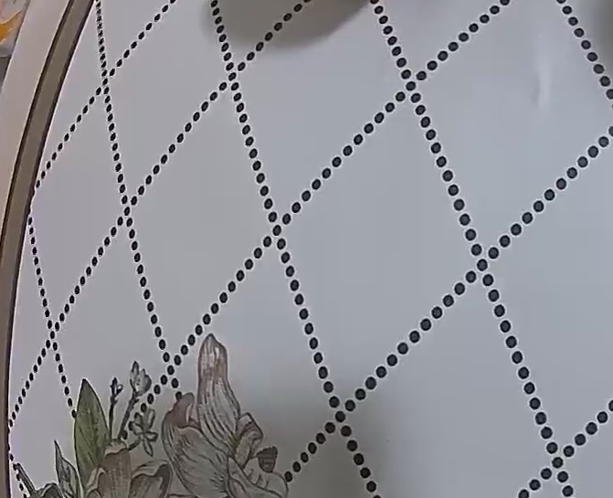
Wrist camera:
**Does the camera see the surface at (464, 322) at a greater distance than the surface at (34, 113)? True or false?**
False.

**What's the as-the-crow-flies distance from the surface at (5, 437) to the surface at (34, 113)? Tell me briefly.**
Looks like 15.1 cm.

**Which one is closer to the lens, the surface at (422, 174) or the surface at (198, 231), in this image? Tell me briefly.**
The surface at (422, 174), it seems.

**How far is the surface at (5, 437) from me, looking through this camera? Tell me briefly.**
Around 23.8 cm.

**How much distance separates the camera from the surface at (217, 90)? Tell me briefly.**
Maybe 20.7 cm.

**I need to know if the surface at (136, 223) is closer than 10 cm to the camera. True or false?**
False.

